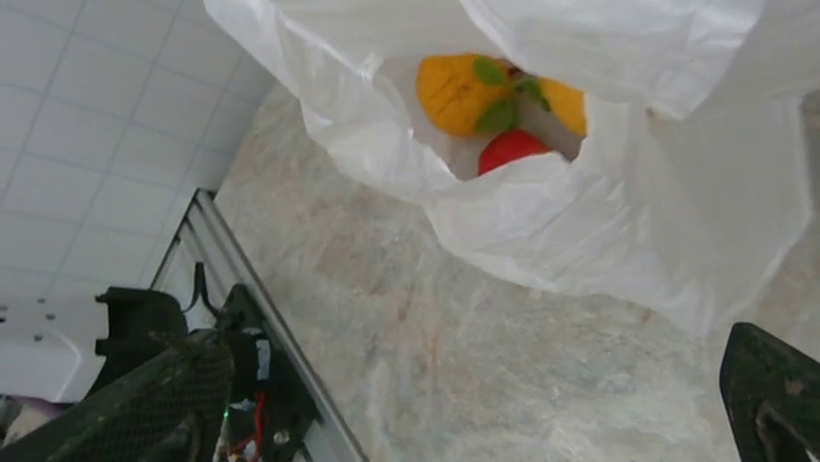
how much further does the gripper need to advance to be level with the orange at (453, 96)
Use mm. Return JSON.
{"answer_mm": 286}
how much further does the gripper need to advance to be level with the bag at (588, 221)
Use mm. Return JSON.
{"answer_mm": 62}
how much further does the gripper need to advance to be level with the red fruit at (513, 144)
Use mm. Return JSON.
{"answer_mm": 269}
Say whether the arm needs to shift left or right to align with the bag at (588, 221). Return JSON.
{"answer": "right"}
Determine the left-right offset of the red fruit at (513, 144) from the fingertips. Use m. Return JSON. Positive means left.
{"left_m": -0.028}
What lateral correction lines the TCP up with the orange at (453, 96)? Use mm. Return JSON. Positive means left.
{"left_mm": 13}
